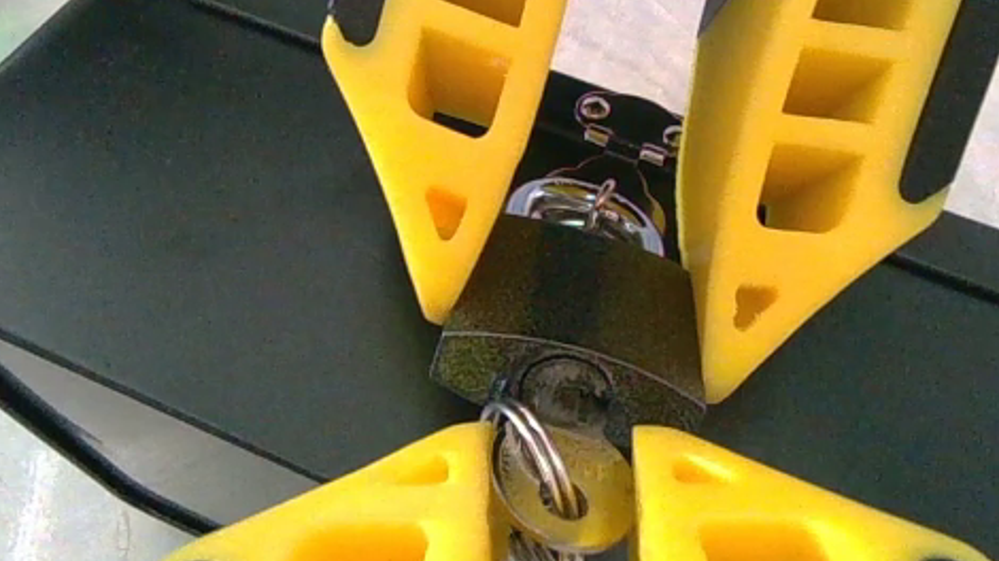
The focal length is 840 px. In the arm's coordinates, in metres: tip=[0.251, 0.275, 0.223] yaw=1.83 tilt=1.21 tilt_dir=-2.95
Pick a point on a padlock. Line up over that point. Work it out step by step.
Padlock: at (583, 304)
Where the gripper would land: (564, 477)
Offset right in the picture: about 0.002 m
Offset up in the picture: about 0.018 m
Picture right, in the arm's axes = (cos(yaw), sin(yaw)) = (cos(1.83), sin(1.83)) = (-0.256, 0.967)
Picture up, in the arm's axes = (-sin(yaw), cos(yaw)) = (-0.967, -0.256)
Move = offset right * picture right + offset up * picture up = 0.002 * (-0.256, 0.967) + 0.018 * (-0.967, -0.256) = (-0.018, -0.003) m
Goal = tip + move = (0.251, 0.275) + (-0.018, -0.003) = (0.233, 0.272) m
Length of the move = sqrt((-0.018)^2 + (-0.003)^2) = 0.018 m
Lined up already (within 0.02 m)? 0.018 < 0.02, so yes
